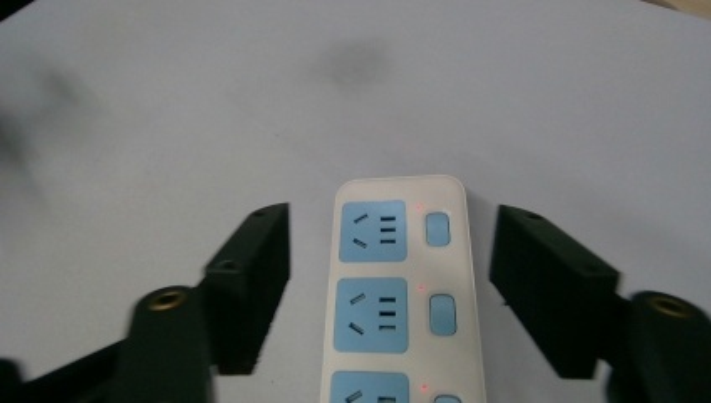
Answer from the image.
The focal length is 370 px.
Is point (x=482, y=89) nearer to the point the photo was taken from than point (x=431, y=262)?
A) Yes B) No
B

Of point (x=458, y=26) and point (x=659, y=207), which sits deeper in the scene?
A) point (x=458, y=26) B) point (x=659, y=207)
A

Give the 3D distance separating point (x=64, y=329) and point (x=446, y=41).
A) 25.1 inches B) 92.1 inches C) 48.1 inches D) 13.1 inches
D

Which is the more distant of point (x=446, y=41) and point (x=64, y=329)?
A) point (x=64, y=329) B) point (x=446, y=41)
B

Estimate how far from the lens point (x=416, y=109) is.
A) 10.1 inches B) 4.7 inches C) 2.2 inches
A

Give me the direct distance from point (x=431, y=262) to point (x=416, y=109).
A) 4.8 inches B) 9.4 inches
A

